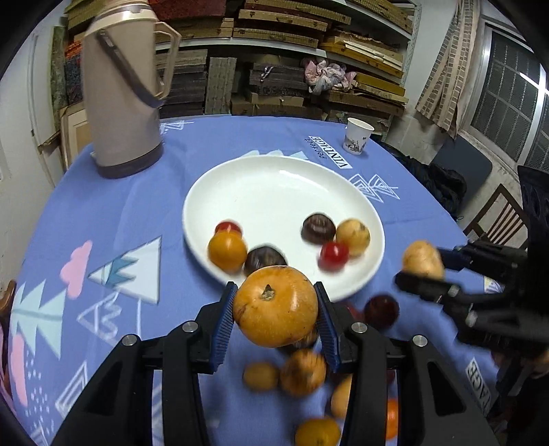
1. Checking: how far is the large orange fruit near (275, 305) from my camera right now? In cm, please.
About 9.4 centimetres.
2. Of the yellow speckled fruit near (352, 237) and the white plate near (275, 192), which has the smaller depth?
The yellow speckled fruit.
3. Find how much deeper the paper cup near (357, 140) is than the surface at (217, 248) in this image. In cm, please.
About 28.4 centimetres.
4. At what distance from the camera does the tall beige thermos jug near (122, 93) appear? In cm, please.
About 21.4 centimetres.
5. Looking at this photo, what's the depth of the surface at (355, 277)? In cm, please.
About 22.1 centimetres.
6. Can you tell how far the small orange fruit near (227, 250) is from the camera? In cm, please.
About 18.7 centimetres.
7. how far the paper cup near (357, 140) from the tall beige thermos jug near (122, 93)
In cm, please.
About 52.2 centimetres.
